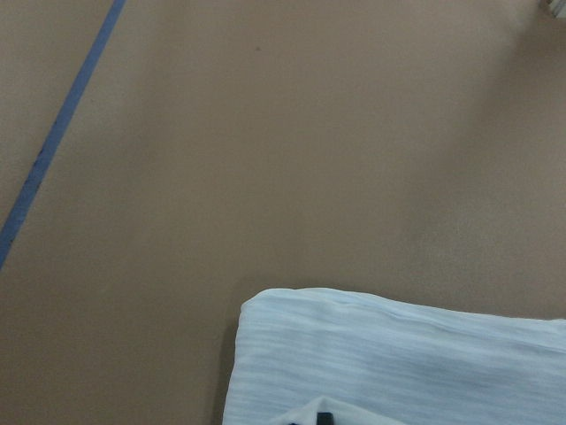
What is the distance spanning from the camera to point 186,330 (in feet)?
0.720

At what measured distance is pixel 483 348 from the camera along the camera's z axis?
21.5 cm

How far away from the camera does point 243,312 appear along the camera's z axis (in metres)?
0.217

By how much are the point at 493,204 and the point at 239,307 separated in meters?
0.176

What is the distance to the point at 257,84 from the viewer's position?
0.298 meters

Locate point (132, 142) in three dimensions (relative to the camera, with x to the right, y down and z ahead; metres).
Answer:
(-0.099, -0.047, 0.269)

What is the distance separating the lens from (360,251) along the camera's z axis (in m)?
0.246

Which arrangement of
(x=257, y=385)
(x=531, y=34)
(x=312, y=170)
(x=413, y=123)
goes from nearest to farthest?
1. (x=257, y=385)
2. (x=312, y=170)
3. (x=413, y=123)
4. (x=531, y=34)

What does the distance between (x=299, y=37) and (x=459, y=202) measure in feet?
0.572

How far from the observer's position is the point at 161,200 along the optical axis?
25.2cm

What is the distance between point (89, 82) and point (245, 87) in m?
0.109

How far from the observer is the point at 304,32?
12.79 inches

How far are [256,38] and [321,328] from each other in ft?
0.740

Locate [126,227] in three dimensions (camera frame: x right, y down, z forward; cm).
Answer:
(-9.2, 0.7, 24.3)

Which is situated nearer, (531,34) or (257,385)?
(257,385)

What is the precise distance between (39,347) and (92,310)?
1.19 inches

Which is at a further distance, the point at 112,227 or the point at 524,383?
the point at 112,227

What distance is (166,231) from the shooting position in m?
0.243

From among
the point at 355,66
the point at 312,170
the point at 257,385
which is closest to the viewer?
the point at 257,385

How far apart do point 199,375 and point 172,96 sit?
185 mm

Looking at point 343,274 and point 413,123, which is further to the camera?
point 413,123

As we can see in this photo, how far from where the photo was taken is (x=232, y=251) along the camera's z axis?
0.789 ft

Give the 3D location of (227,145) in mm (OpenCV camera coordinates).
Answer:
(-37, -46, 273)
